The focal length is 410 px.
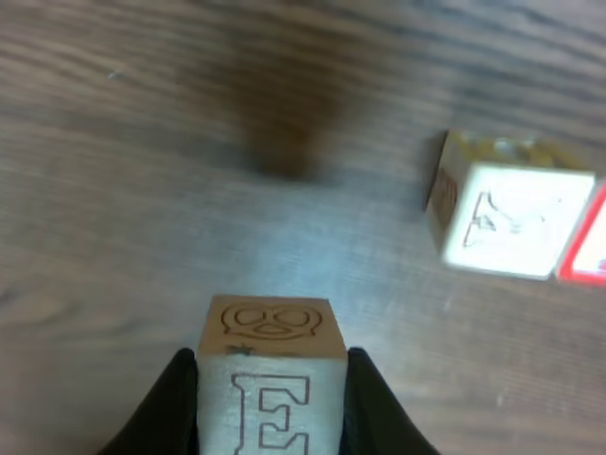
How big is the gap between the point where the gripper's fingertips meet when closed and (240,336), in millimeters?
13

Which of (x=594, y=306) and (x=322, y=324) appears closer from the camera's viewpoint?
(x=322, y=324)

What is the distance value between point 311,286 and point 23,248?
12.4 centimetres

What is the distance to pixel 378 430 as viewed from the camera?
0.07 meters

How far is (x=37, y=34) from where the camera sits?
0.12m

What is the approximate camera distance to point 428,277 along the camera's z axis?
0.16 metres

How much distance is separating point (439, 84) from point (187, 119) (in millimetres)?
80

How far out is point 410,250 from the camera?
0.503 feet

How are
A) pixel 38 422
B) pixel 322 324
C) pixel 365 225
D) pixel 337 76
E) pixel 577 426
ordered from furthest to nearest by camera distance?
pixel 38 422
pixel 577 426
pixel 365 225
pixel 337 76
pixel 322 324

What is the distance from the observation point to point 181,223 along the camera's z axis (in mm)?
154

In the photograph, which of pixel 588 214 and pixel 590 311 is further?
pixel 590 311

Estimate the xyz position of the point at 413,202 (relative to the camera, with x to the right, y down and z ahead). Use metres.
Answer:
(0.037, -0.008, 0.144)

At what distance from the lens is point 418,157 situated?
136mm

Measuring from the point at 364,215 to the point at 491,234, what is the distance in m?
0.04

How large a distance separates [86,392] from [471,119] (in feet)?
0.72

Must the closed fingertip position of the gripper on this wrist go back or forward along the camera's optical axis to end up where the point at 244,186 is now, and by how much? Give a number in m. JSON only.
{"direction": "forward", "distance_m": 0.050}

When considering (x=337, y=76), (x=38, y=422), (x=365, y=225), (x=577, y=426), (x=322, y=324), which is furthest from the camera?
(x=38, y=422)

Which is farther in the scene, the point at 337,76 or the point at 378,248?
the point at 378,248

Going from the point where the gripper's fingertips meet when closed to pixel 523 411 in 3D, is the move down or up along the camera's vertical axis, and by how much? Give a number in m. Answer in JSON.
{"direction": "down", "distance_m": 0.047}

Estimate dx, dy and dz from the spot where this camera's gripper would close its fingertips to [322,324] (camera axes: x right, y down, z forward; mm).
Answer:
(14, -12, 1)

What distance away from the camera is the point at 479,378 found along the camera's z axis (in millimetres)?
181

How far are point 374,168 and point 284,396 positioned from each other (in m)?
0.08

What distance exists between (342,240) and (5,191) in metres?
0.13

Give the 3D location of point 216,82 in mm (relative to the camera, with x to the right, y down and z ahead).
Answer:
(-28, -46, 128)

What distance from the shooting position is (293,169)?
0.14 metres

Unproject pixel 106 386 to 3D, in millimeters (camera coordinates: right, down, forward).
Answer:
(-102, 83, 204)

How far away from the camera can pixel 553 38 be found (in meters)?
0.12
